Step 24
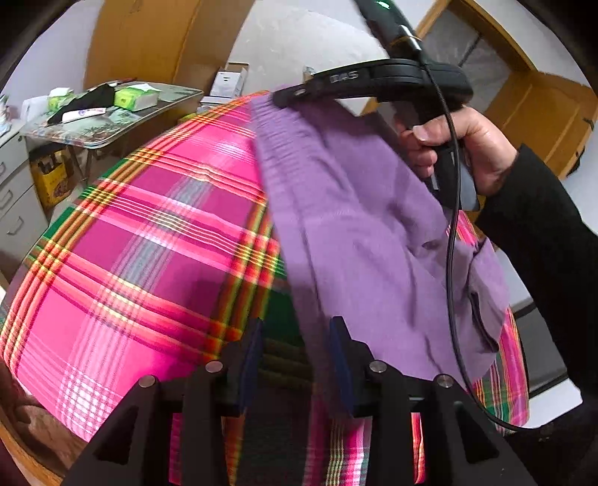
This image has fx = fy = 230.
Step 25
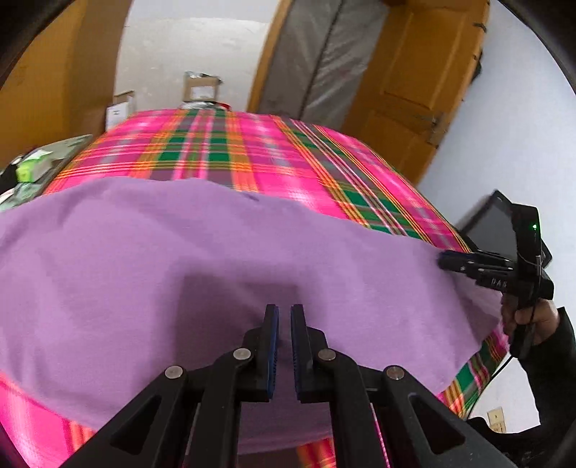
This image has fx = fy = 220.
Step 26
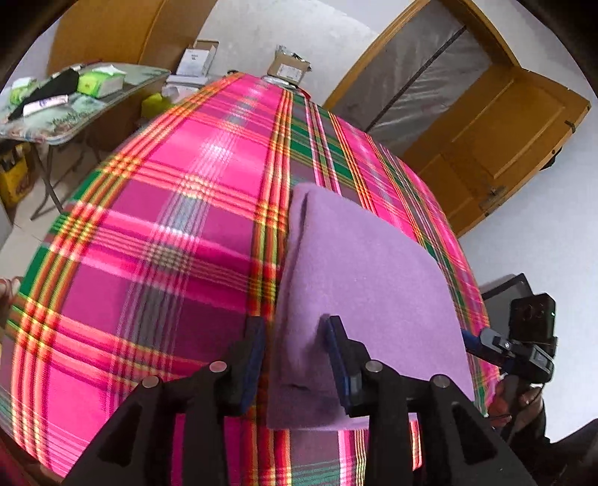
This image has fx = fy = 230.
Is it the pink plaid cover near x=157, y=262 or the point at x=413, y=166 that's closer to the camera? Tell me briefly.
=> Going with the pink plaid cover near x=157, y=262.
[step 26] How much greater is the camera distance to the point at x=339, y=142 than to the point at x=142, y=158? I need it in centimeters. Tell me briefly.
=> Close to 26.9 centimeters.
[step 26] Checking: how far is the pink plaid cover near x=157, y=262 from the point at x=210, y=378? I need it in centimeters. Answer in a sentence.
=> They're about 8.9 centimeters apart.
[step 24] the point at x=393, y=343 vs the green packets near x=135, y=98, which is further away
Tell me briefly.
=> Probably the green packets near x=135, y=98.
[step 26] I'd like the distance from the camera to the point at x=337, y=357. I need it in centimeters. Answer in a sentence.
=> The depth is 8.9 centimeters.
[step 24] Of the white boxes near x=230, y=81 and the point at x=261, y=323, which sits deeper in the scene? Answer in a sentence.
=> I think the white boxes near x=230, y=81.
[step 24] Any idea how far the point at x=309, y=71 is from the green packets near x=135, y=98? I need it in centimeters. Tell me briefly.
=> Looks like 107.9 centimeters.
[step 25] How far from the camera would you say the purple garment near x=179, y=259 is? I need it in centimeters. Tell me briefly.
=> Around 13.7 centimeters.
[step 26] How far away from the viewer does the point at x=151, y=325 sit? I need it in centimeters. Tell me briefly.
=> Roughly 10.3 centimeters from the viewpoint.
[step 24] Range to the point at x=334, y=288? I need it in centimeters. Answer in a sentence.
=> I'd say 15.9 centimeters.
